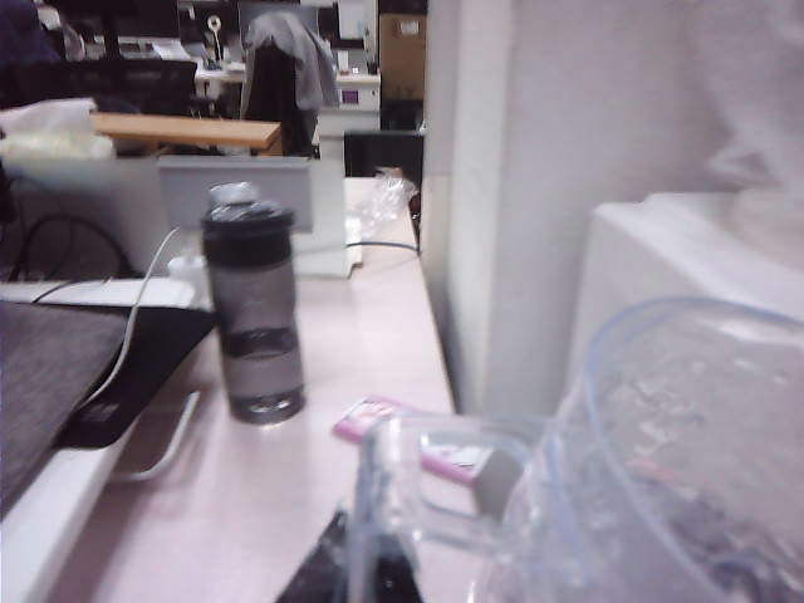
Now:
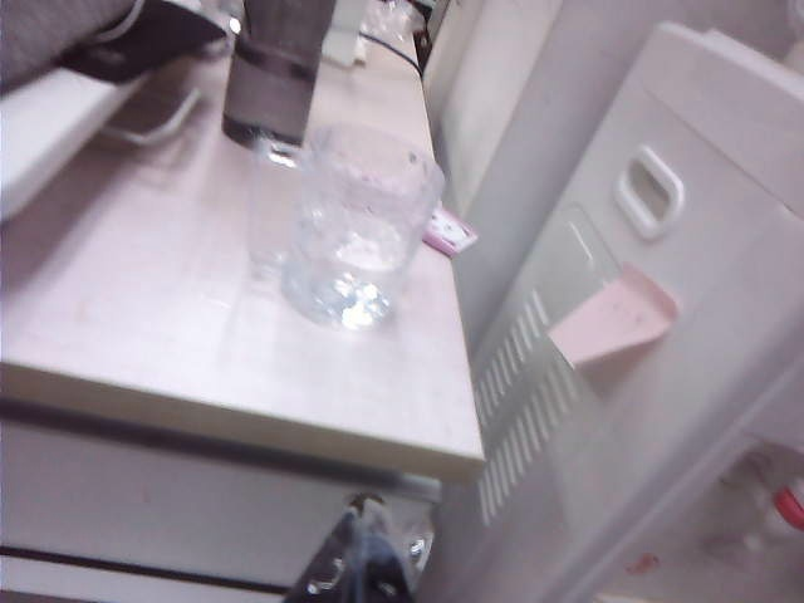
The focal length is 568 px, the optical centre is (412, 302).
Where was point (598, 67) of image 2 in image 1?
[556, 254]
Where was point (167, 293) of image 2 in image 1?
out of view
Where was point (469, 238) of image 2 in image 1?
[485, 452]
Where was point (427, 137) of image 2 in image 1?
[431, 331]
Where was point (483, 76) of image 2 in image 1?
[464, 260]
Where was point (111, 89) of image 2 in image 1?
[104, 453]
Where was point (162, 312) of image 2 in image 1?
out of view
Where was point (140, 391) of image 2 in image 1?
out of view
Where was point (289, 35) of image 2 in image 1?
[261, 325]
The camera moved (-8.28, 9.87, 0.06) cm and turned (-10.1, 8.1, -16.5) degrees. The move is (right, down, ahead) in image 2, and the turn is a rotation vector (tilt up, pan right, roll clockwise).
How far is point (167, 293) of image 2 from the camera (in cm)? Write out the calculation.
Same point in image 1: out of view, so can't triangulate
Depth ≈ 32.0 cm
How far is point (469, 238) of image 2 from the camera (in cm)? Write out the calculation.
Same point in image 1: (485, 452)
Lens distortion: small
With the camera's turn undone = (485, 452) rotated by (10.1, -8.1, 16.5) degrees = (374, 352)
Parallax in y = 352 − 238 = 114 px
Pixels from centre = 352 − 302 = 50 px
Depth = (focal length × move down − pixels from centre × move ahead) / parallax = (568 × 9.87 − 50 × 0.06) / 114 = (5606.16 − 3) / 114 = 5603.16 / 114 = 49.2 cm
